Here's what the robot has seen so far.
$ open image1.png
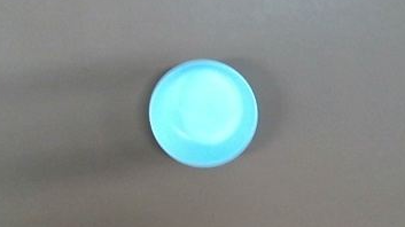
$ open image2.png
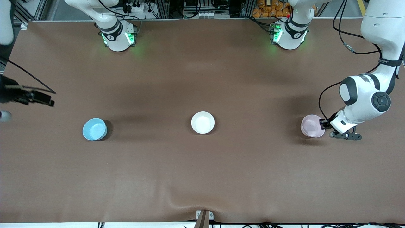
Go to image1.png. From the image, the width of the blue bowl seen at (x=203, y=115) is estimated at 5.0 inches.
